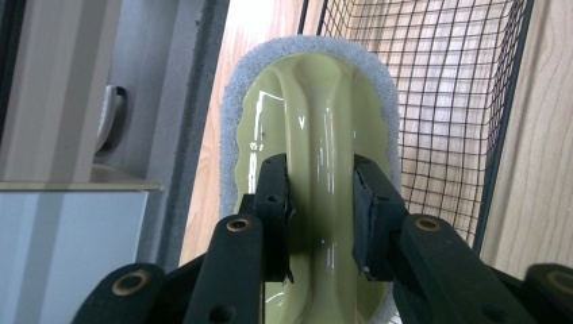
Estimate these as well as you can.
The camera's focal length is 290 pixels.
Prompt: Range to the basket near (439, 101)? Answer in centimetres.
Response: Somewhere near 26.6 cm.

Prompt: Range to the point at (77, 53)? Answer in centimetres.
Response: Somewhere near 105.8 cm.

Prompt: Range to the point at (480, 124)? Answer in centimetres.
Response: Somewhere near 24.5 cm.

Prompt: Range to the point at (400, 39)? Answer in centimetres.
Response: Somewhere near 28.9 cm.

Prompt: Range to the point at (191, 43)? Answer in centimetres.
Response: Somewhere near 138.3 cm.

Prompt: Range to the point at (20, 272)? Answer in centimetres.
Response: Somewhere near 101.9 cm.

